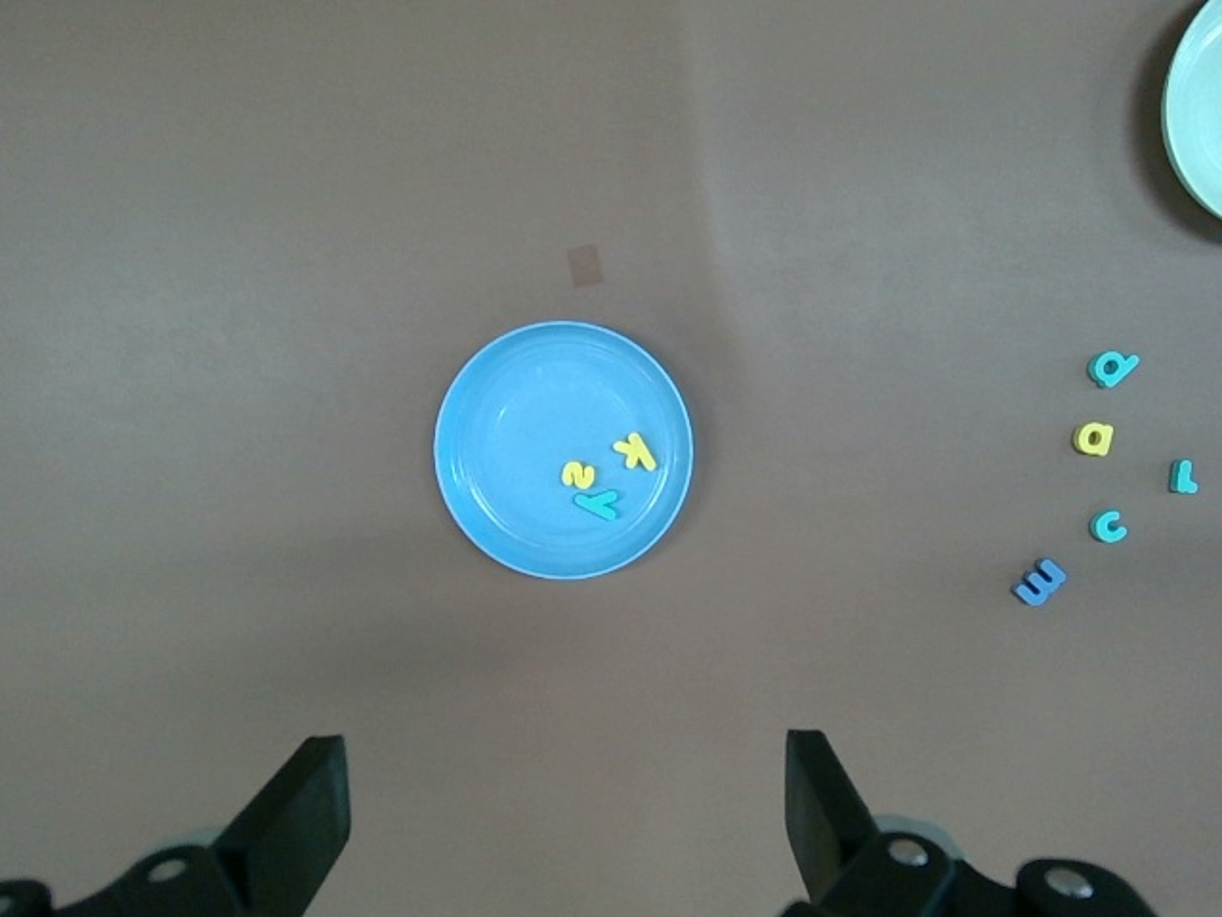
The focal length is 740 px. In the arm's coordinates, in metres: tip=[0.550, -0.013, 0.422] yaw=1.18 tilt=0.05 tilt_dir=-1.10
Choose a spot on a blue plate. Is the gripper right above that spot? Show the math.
Blue plate: pixel (554, 392)
Where the gripper would land: (622, 478)
Error right in the picture ≈ -0.052 m
Error up in the picture ≈ 0.067 m
Picture right, in the arm's axes = (cos(yaw), sin(yaw)) = (cos(1.18), sin(1.18)) = (0.381, 0.925)
Picture up, in the arm's axes = (-sin(yaw), cos(yaw)) = (-0.925, 0.381)
Move = error right * picture right + error up * picture up = -0.052 * (0.381, 0.925) + 0.067 * (-0.925, 0.381) = (-0.082, -0.023) m
New position = tip + move = (0.550, -0.013) + (-0.082, -0.023) = (0.468, -0.036) m
Length of the move = sqrt((-0.082)^2 + (-0.023)^2) = 0.085 m
Lined up (within 0.02 m)? 0.085 >= 0.02, so no
